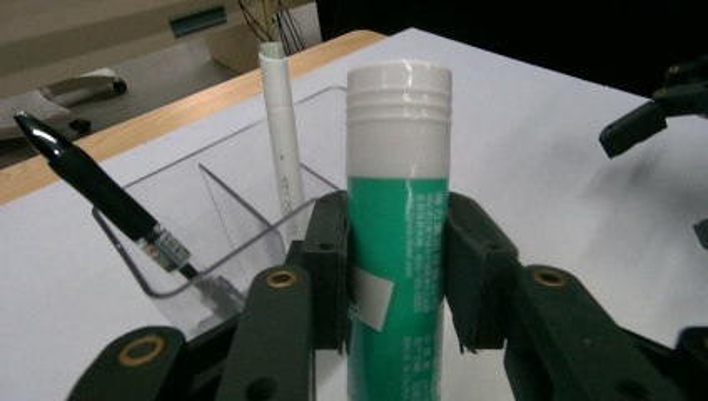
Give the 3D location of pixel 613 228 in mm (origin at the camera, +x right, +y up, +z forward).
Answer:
(182, -19, 253)

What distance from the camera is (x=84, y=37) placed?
114.4 cm

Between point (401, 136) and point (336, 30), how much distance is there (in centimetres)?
155.2

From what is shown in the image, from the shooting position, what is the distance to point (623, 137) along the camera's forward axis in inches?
10.13

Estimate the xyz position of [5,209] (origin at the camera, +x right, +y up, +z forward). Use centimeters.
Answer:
(-27.1, -0.7, 28.0)

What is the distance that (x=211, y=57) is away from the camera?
203.7cm

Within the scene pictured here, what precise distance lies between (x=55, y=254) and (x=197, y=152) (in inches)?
6.90

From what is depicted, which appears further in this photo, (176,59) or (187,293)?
(176,59)

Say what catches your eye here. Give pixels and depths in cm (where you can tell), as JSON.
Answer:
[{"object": "black pen", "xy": [101, 196], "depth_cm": 12.8}, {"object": "white pen", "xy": [283, 142], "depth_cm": 17.0}, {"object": "clear plastic organizer", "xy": [242, 187]}, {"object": "green glue stick", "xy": [399, 251], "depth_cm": 7.8}]

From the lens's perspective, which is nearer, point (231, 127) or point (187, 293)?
point (187, 293)

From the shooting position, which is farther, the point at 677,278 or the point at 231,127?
the point at 231,127

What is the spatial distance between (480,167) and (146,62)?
223.8 cm

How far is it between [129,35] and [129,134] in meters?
1.114

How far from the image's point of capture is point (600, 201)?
0.272 meters

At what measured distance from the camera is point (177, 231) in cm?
16.7

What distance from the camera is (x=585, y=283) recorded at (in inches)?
8.71

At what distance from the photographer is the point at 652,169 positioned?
0.296 meters

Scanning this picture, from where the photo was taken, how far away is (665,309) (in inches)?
8.16
